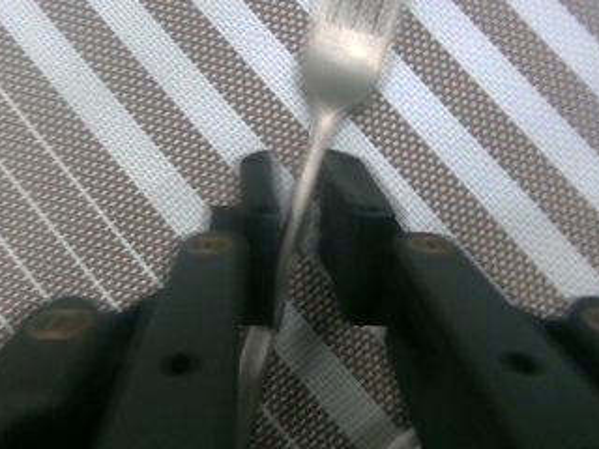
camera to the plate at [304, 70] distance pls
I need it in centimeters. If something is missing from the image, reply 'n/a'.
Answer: n/a
Point to a silver fork, then give the depth in centimeters. If something is missing from the image, reply 'n/a'.
Answer: [341, 57], 11.2cm
